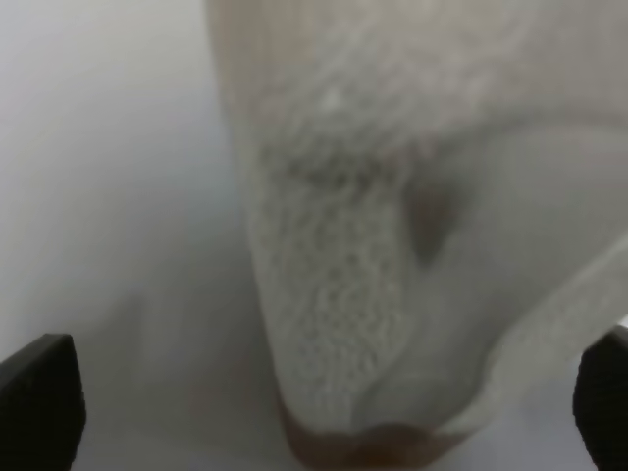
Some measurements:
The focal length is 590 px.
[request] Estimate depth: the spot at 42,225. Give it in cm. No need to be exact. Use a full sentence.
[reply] Measured from the camera, the spot at 42,225 is 16 cm away.
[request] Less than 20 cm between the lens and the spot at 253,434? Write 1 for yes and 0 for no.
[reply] 1
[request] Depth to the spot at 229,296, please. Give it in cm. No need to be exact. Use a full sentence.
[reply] The spot at 229,296 lies at roughly 15 cm from the camera.
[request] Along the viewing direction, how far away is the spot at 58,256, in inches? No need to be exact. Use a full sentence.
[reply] Measured from the camera, the spot at 58,256 is 6 in away.
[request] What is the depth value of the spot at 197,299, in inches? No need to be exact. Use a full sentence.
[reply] Looking through the camera, the spot at 197,299 is about 6 in away.
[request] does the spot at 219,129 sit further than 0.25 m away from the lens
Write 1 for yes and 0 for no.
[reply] 0
